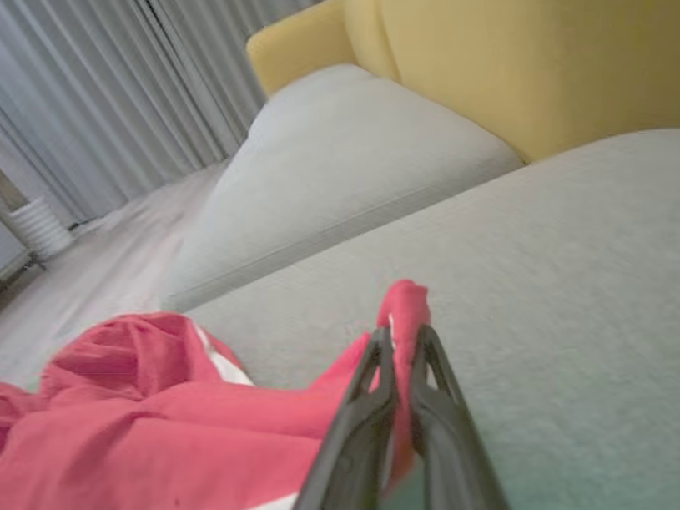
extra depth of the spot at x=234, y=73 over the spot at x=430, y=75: 93.6 inches
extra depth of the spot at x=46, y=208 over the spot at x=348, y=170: 95.0 inches
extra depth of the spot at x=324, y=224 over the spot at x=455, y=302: 12.6 inches
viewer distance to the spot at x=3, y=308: 97.8 inches
